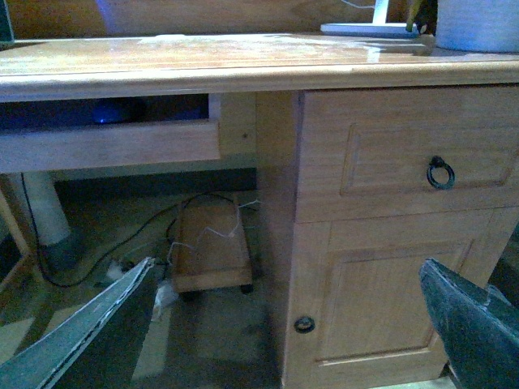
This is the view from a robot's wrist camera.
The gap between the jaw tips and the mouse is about 0.35 meters.
